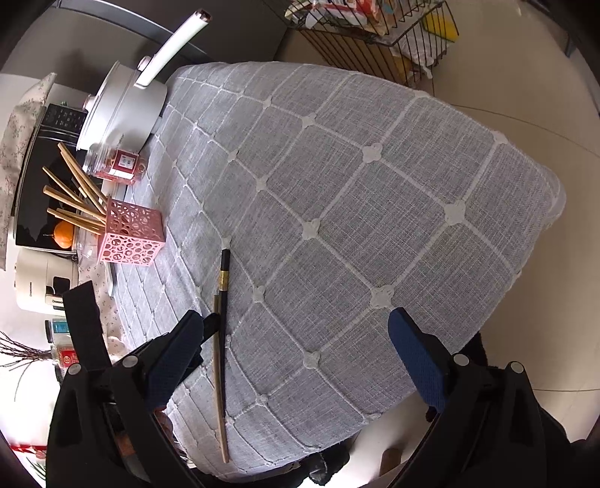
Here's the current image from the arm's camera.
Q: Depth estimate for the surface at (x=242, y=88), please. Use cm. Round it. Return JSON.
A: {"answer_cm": 24}
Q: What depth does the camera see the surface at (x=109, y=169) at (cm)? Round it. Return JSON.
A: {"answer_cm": 33}
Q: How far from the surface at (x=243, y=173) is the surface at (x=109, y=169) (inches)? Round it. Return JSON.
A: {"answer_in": 14}
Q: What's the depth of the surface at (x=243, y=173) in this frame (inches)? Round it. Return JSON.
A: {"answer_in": 9}
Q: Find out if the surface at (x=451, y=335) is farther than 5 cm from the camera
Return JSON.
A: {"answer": true}
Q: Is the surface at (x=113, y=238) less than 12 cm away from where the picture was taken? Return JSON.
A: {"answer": false}
